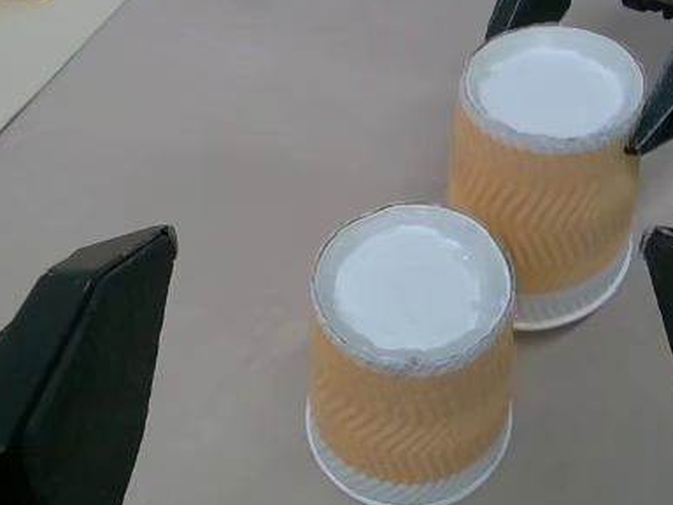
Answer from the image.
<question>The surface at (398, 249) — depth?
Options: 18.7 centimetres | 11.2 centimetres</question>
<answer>18.7 centimetres</answer>
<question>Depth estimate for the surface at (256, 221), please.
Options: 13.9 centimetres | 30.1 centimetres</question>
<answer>30.1 centimetres</answer>
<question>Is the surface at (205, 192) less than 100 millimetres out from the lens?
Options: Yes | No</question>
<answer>No</answer>
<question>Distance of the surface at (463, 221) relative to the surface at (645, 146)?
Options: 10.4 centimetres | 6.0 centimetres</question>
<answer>6.0 centimetres</answer>
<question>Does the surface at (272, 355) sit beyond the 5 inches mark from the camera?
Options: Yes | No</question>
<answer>Yes</answer>
